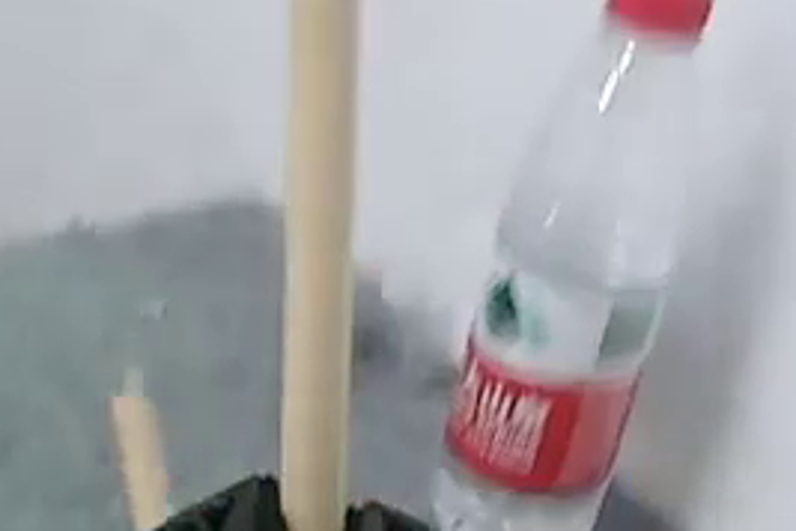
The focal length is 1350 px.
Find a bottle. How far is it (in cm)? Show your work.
Position in the image: (567, 287)
Endpoints: (496, 240), (666, 286)
Apparent span = √((666 − 496)² + (286 − 240)²) = 176 px
True span ≈ 5.5 cm
Distance from the camera = focal length × true span / apparent span = 1350 × 5.5 / 176 = 42.2 cm
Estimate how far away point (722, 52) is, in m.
0.456
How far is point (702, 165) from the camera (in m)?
0.471
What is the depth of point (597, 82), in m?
0.402
